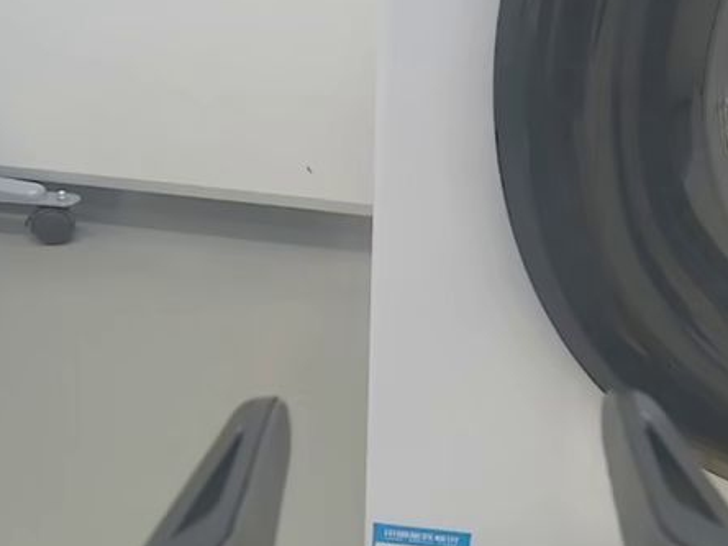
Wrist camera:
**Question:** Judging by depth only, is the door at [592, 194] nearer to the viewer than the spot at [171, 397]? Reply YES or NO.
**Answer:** YES

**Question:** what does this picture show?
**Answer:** A gripper's view of the front of a white appliance with a big round dark door, next to a gray floor and a white panel.

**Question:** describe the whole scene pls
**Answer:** A white appliance that looks like a front-load washer or dryer fills the right side, with its round dark door cut off by the frame and a blue label near the bottom edge. On the left is a plain gray floor with a white panel behind it and a dark caster on a light-colored leg at the far left. Two gray gripper fingers reach in from the bottom, and nothing is held between them.

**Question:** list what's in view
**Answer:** Two gray gripper fingers, a white appliance with a round dark door, a blue label, a caster wheel, a white panel and a gray floor.

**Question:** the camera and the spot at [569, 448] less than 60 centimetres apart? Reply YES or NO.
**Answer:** YES

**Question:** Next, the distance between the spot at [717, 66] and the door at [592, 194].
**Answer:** I get 7.2 centimetres.

